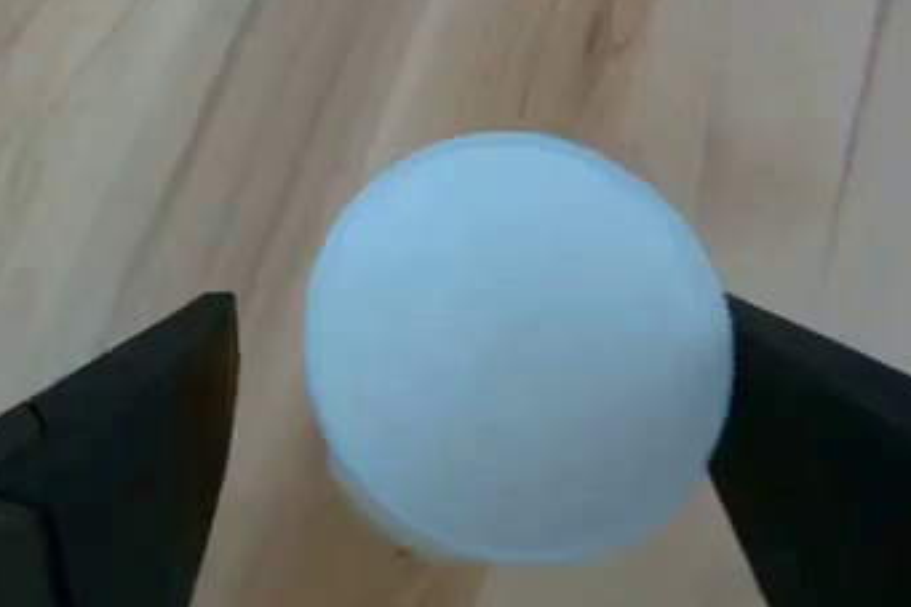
I need the width of the white cap. Round it. Say it as you would aloud.
Answer:
four centimetres
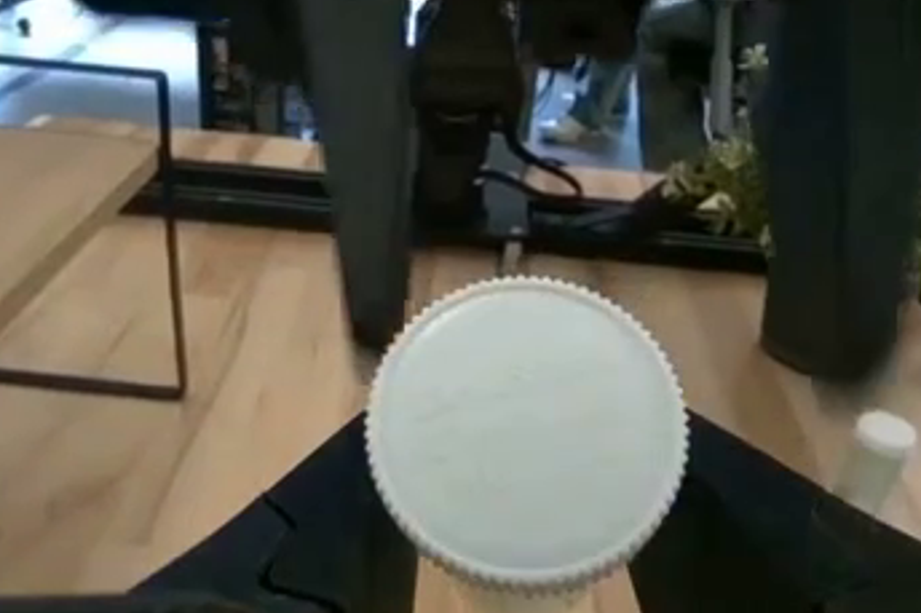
I need the width of the white ribbed cap. Round it. Say it as you would aloud.
Answer:
three centimetres
